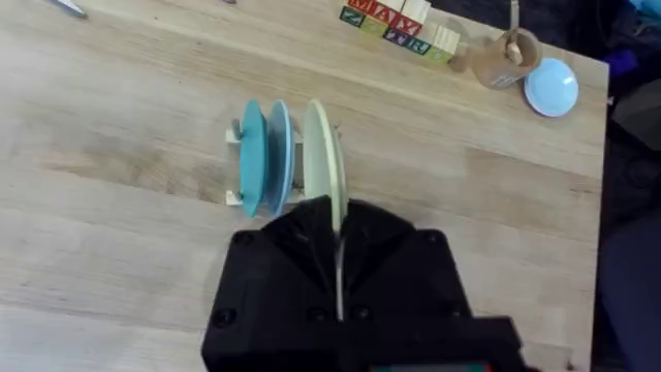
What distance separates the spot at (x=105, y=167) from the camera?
About 39.8 centimeters

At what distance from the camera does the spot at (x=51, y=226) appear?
About 38.0 centimeters

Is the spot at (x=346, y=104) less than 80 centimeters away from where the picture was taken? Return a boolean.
True

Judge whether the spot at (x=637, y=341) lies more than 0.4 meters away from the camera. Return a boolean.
True

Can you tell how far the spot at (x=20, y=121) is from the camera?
About 38.7 centimeters

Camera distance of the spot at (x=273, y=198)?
About 33.9 centimeters

